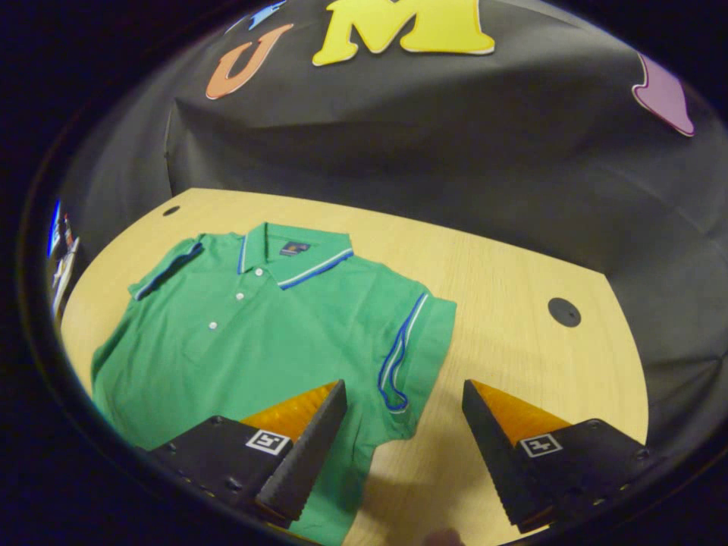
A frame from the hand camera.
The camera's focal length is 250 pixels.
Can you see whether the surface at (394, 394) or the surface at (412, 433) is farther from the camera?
The surface at (394, 394).
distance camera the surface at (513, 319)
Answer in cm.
Maybe 22 centimetres.
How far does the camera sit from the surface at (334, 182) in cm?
I'd say 47 centimetres.
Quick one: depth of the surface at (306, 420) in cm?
9 centimetres, roughly.
